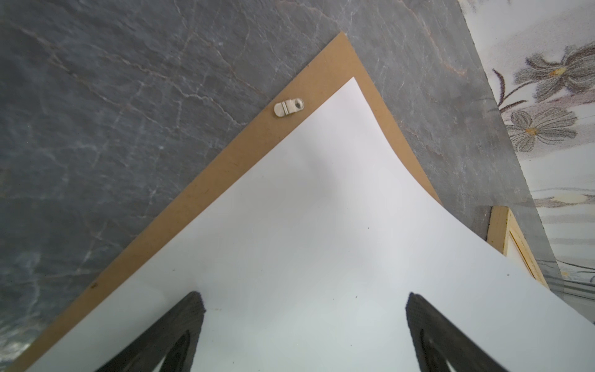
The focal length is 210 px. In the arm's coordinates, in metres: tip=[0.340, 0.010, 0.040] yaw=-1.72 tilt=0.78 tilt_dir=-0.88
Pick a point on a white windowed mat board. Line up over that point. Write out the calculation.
White windowed mat board: at (304, 256)
Where the gripper would land: (273, 283)
Error right in the image ≈ 0.022 m
Error up in the image ≈ 0.011 m
Image right, in the arm's axes = (cos(yaw), sin(yaw)) = (cos(-1.72), sin(-1.72)) = (-0.149, -0.989)
Image up, in the arm's axes = (-sin(yaw), cos(yaw)) = (0.989, -0.149)
Move = error right · image right + error up · image up = 0.022 · (-0.149, -0.989) + 0.011 · (0.989, -0.149) = (0.008, -0.023) m
New position = tip + move = (0.340, 0.010) + (0.008, -0.023) = (0.348, -0.013) m
Length of the move = √(0.008² + (-0.023)²) = 0.024 m
Lined up to begin with (within 0.02 m)? 0.024 ≥ 0.02, so no
